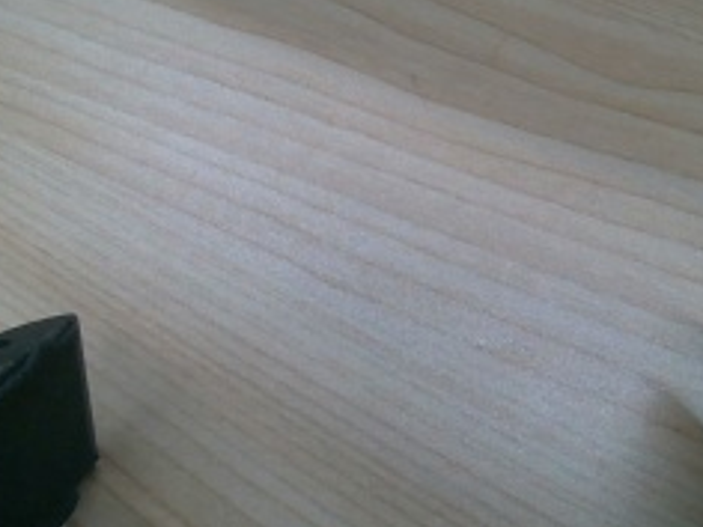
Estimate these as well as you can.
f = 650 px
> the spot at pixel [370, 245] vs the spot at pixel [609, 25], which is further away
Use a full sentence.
As for the spot at pixel [370, 245] and the spot at pixel [609, 25], the farther away is the spot at pixel [609, 25].
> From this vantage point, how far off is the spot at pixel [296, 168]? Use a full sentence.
The spot at pixel [296, 168] appears at a camera distance of 4.7 inches.
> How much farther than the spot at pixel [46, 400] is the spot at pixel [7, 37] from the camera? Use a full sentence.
Along the viewing axis, the spot at pixel [7, 37] lies beyond the spot at pixel [46, 400] by 2.6 inches.
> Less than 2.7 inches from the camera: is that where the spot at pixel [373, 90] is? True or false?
False
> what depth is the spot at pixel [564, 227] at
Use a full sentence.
In this image, the depth of the spot at pixel [564, 227] is roughly 4.5 inches.
